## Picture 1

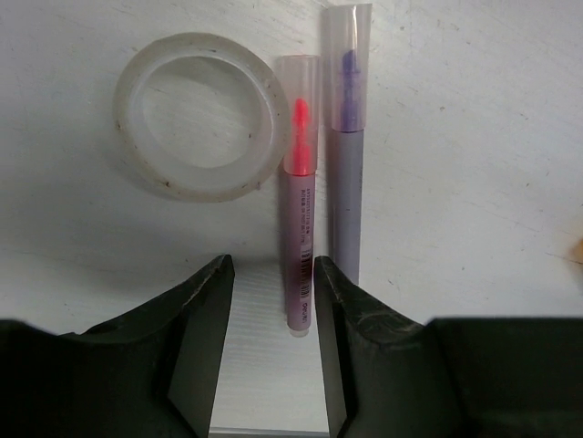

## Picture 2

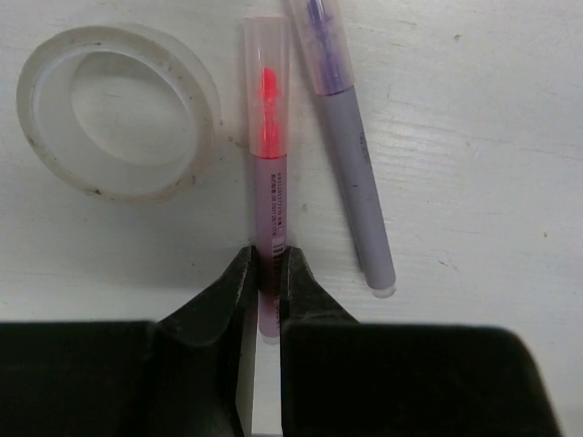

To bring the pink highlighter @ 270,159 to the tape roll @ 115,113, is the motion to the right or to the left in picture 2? left
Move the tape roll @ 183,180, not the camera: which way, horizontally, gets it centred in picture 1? right
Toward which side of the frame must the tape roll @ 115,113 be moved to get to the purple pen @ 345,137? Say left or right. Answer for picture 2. right
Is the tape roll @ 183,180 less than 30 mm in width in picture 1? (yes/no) no
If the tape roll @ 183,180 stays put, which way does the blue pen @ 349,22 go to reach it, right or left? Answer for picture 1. left
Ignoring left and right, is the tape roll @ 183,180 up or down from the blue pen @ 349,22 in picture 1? down
